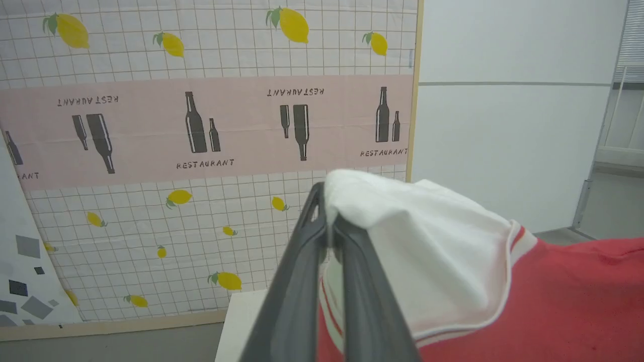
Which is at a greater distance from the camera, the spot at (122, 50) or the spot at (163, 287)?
That would be the spot at (163, 287).

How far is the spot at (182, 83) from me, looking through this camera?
26.6in or so.

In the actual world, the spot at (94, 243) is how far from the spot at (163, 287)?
I'd say 10.5in.

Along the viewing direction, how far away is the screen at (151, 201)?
I'd say 29.9in.

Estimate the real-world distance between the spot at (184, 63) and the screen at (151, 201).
Close to 17.1in.

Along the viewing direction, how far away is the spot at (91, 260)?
I'd say 30.9in.

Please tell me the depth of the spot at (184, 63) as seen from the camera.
It's roughly 26.0in from the lens.

